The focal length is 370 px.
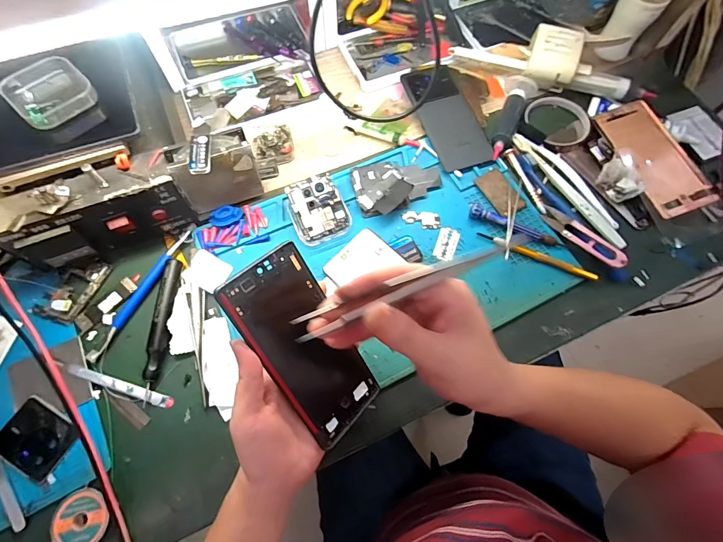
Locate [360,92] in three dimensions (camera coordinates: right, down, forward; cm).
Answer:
(-0.1, -25.0, 51.2)

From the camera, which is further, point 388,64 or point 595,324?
point 388,64

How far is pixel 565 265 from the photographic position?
0.410 m

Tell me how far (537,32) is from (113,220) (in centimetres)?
56.4

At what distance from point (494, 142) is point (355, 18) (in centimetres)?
27.4

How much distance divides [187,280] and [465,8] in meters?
0.581

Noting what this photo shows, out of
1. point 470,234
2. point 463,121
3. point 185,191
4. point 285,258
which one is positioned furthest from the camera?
point 463,121

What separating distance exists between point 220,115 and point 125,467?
416mm

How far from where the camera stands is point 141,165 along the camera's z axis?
0.354 metres

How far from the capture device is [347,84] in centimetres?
51.7

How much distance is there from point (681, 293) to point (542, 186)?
0.281 m

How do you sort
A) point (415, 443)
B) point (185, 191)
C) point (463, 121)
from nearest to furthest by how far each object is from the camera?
point (185, 191) → point (463, 121) → point (415, 443)

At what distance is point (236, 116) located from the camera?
1.609ft

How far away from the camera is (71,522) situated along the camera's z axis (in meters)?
0.309

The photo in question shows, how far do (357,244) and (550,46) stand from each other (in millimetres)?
369

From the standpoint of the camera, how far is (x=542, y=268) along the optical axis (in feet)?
1.359

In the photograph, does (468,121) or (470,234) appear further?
(468,121)

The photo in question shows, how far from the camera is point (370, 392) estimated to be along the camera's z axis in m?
0.337

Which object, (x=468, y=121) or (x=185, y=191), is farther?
(x=468, y=121)

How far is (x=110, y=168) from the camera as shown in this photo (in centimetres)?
34.7

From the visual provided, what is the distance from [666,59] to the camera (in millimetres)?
547

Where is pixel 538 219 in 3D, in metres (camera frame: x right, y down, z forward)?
(0.211, -0.061, 0.438)

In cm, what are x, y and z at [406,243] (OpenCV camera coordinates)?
(5.1, -3.2, 42.2)
